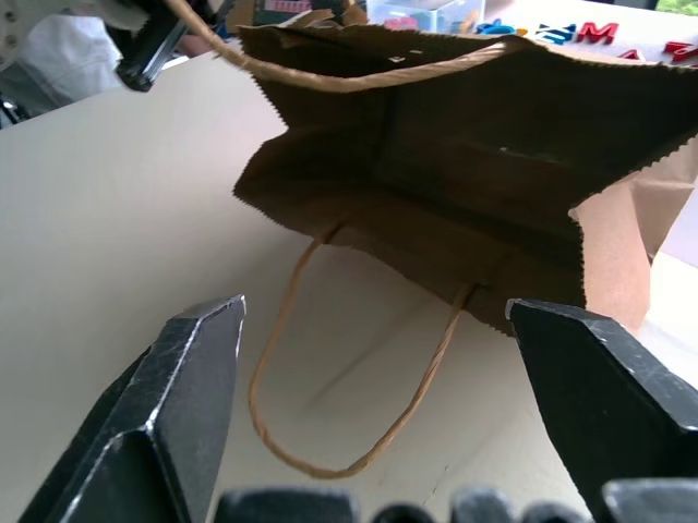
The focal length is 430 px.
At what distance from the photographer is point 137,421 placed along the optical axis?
0.191ft

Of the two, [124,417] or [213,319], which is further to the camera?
[213,319]

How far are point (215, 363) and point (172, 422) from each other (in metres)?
0.018

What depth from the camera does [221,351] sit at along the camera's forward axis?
0.275 feet

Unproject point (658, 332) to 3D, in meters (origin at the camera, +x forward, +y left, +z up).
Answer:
(0.225, -0.167, -0.038)

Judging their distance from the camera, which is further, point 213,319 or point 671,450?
point 213,319

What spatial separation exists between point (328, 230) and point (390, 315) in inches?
2.44

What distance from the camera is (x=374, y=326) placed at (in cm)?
24.7

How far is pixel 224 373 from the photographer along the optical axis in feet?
0.274

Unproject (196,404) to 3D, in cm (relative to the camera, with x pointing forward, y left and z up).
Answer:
(7.0, 2.4, -2.3)

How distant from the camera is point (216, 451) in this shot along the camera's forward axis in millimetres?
78

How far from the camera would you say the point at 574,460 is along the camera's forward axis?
0.250 feet

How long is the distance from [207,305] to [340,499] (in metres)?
0.048

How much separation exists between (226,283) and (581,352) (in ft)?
0.828

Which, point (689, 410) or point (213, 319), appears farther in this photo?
point (213, 319)

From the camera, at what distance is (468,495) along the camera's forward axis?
2.20 inches

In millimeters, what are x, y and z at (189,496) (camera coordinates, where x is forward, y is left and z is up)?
(65, 24, -36)

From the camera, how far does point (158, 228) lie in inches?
14.33

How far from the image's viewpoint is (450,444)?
0.192 metres

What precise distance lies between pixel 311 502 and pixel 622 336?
5.8 cm
